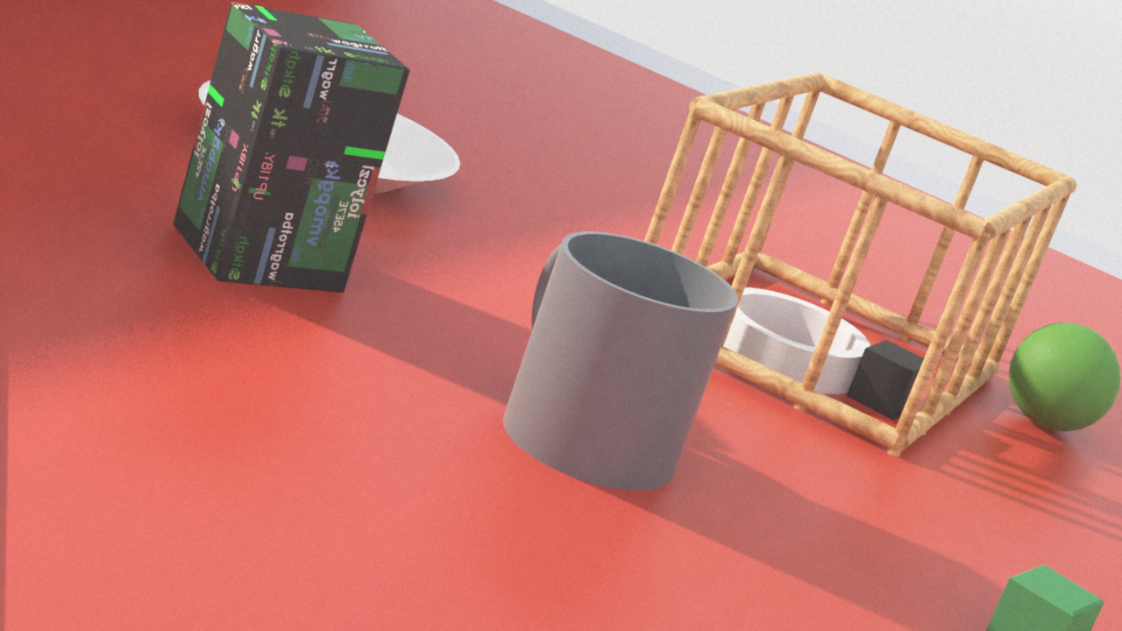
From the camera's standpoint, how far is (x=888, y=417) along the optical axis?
114.1 centimetres

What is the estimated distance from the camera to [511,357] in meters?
1.044

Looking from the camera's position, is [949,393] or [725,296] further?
[949,393]

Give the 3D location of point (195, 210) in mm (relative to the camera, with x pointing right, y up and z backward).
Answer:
(-193, 55, -1042)

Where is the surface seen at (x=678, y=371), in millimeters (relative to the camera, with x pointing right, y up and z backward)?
(55, -26, -914)

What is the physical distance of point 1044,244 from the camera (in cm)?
123.7

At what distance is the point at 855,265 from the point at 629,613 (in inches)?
12.87

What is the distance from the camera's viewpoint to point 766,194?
3.585 ft

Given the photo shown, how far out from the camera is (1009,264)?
3.755ft

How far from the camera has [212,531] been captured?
0.773 m

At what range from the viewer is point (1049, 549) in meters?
1.031

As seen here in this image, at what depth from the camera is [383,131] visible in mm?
1019

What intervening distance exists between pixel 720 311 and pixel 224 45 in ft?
1.007

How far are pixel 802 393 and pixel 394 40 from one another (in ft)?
2.083

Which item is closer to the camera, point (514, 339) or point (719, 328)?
point (719, 328)

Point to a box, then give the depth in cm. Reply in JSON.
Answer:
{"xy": [288, 149], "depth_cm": 99.8}

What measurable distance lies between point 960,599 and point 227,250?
0.404 metres

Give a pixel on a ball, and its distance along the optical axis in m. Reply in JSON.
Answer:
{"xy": [1064, 376], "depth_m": 1.175}

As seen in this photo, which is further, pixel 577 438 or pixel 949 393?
pixel 949 393
